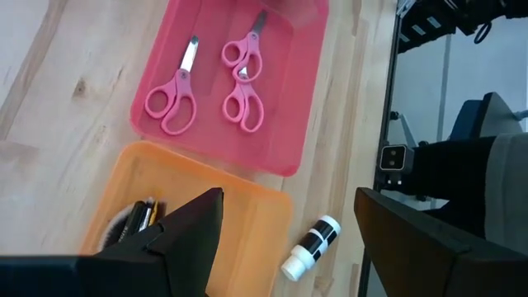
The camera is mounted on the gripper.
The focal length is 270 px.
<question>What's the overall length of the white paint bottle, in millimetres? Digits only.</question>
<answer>100</answer>
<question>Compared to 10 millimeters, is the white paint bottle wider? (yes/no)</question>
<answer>Yes</answer>
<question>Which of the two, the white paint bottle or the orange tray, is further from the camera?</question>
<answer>white paint bottle</answer>
